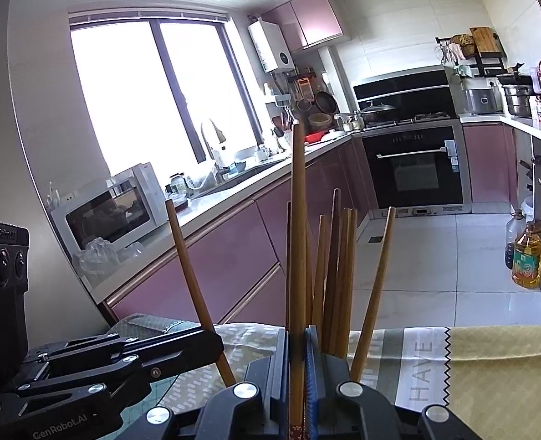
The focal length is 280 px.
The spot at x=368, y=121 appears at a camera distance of 2201mm.
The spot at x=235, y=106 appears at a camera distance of 2214mm.
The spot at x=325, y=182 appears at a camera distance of 1760mm.
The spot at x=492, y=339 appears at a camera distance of 200mm.
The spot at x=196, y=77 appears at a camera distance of 1881mm.
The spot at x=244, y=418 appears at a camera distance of 63mm.
